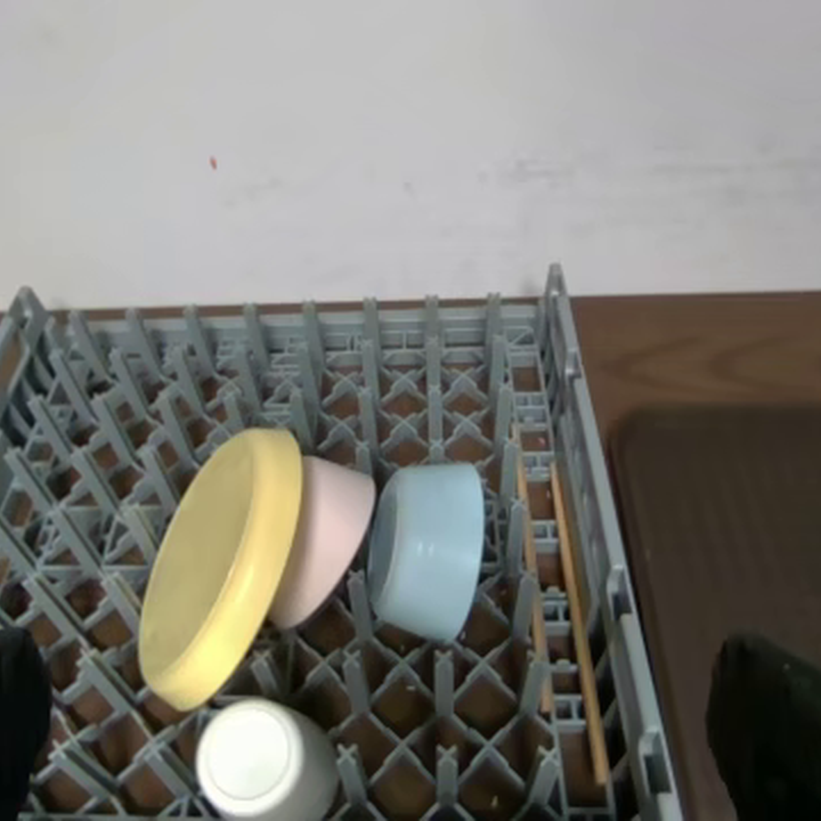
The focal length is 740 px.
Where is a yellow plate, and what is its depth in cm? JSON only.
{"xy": [233, 525], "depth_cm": 43.1}
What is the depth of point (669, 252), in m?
0.711
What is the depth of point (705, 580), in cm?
53.5
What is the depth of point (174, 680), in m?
0.415
